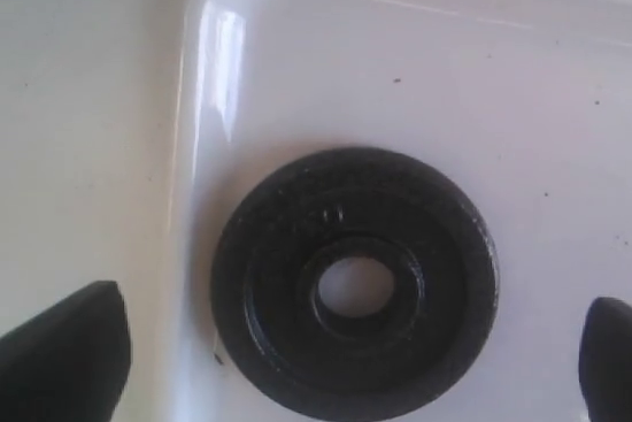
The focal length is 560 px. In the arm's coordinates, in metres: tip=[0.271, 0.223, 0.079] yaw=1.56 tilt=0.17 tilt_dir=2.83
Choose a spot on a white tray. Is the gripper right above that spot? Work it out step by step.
White tray: at (576, 107)
Where the gripper would land: (351, 266)
Offset right in the picture ≈ 0.071 m
Offset up in the picture ≈ 0.052 m
Picture right, in the arm's axes = (cos(yaw), sin(yaw)) = (cos(1.56), sin(1.56)) = (0.011, 1.000)
Picture up, in the arm's axes = (-sin(yaw), cos(yaw)) = (-1.000, 0.011)
Move = offset right · picture right + offset up · picture up = 0.071 · (0.011, 1.000) + 0.052 · (-1.000, 0.011) = (-0.051, 0.072) m
Goal = tip + move = (0.271, 0.223) + (-0.051, 0.072) = (0.220, 0.295) m
Length of the move = √((-0.051)² + 0.072²) = 0.088 m
Lined up (within 0.02 m)? 0.088 ≥ 0.02, so no
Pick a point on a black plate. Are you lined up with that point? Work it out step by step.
Black plate: at (356, 286)
Where the gripper would land: (351, 266)
Offset right in the picture ≈ 0.002 m
Offset up in the picture ≈ -0.007 m
Picture right, in the arm's axes = (cos(yaw), sin(yaw)) = (cos(1.56), sin(1.56)) = (0.011, 1.000)
Picture up, in the arm's axes = (-sin(yaw), cos(yaw)) = (-1.000, 0.011)
Move = offset right · picture right + offset up · picture up = 0.002 · (0.011, 1.000) + (-0.007) · (-1.000, 0.011) = (0.007, 0.002) m
Goal = tip + move = (0.271, 0.223) + (0.007, 0.002) = (0.278, 0.225) m
Length of the move = √(0.007² + 0.002²) = 0.007 m
Lined up (within 0.02 m)? 0.007 < 0.02, so yes
